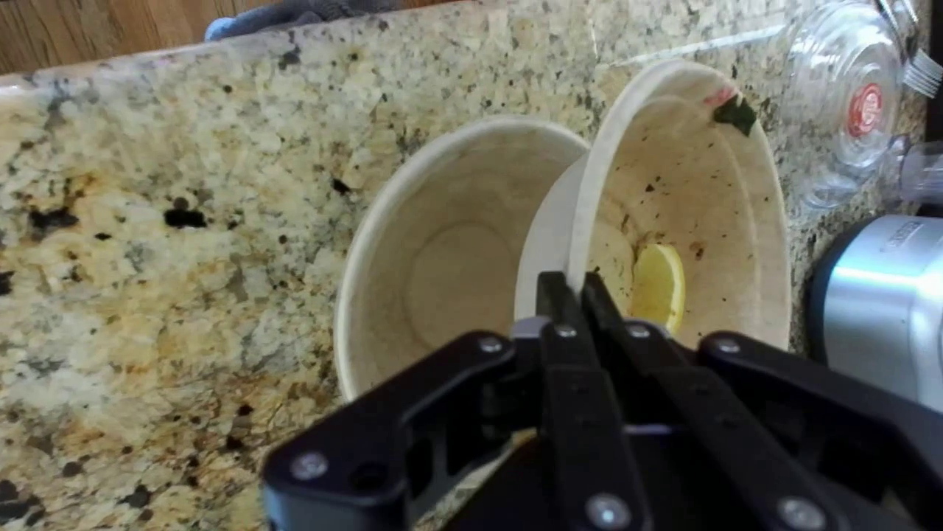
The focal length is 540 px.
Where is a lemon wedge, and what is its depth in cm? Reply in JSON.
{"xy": [659, 270], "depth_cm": 26.3}
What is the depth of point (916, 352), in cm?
50.8
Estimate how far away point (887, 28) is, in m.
0.564
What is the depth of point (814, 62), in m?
0.525
